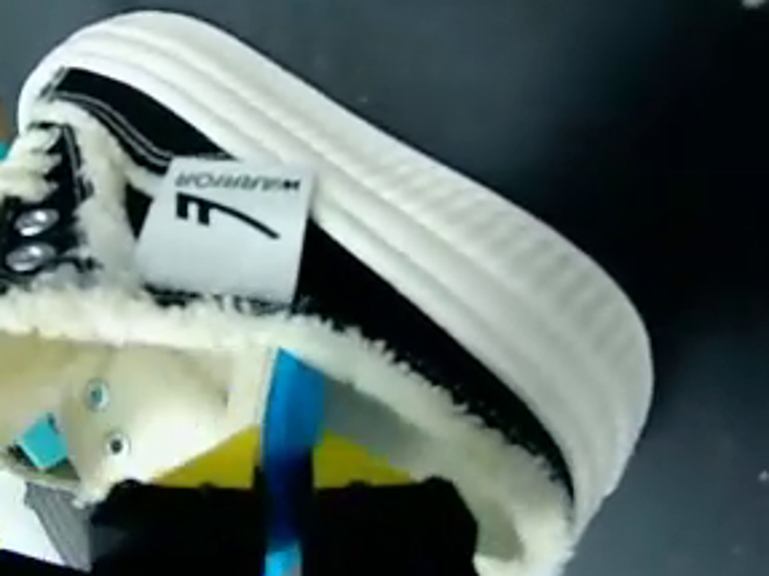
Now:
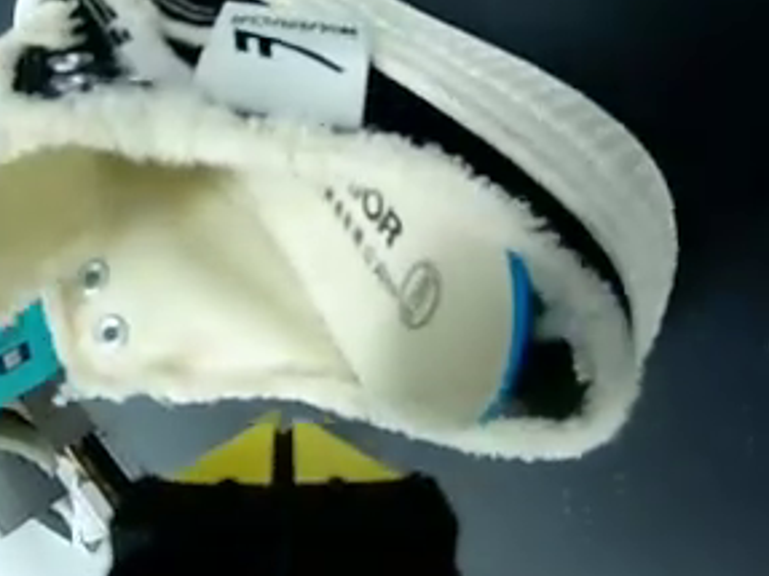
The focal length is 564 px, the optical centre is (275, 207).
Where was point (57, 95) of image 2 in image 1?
[6, 286]
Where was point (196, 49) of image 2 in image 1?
[148, 203]
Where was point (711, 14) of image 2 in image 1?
[706, 141]
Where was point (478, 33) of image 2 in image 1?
[452, 159]
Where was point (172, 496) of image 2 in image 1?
on the gripper
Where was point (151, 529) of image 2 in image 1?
on the gripper
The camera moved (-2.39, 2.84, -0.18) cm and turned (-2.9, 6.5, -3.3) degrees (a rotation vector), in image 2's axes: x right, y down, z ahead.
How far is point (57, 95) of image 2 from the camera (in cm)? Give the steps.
Match in image 1: (6, 286)
Lens distortion: too large to triangulate
Depth by eye ≈ 10.1 cm
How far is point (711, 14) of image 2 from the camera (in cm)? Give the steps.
Match in image 1: (706, 141)
Lens distortion: too large to triangulate
Depth by eye ≈ 8.6 cm
